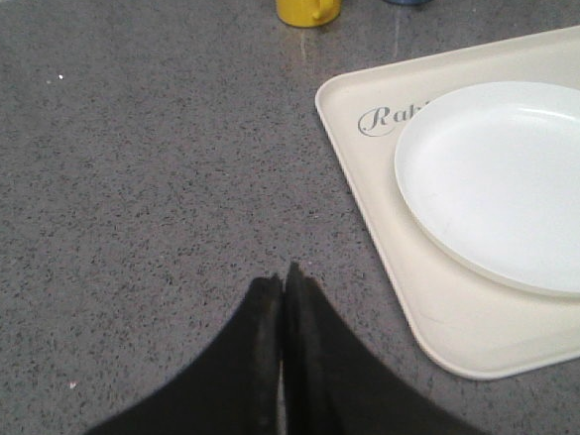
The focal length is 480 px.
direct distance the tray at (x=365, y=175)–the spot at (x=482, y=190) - 8 centimetres.
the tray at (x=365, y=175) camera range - 36 centimetres.
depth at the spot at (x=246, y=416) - 6 centimetres.
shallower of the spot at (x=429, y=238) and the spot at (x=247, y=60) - The spot at (x=429, y=238).
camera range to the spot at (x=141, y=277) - 32 centimetres.
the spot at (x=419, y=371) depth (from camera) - 26 centimetres.
